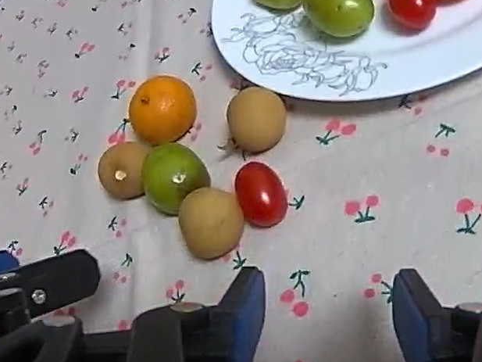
<question>If the photo were cut vertically halfway between the green fruit at x=173, y=171 and the red cherry tomato at x=259, y=188, would the green fruit at x=173, y=171 be on the right or left piece?</question>
<answer>Left.</answer>
<question>With a barrier placed midway between the red cherry tomato at x=259, y=188 and the green fruit at x=173, y=171, which side of it in the image, right or left, would the arm reach to grab the red cherry tomato at x=259, y=188?</question>
<answer>Right.</answer>
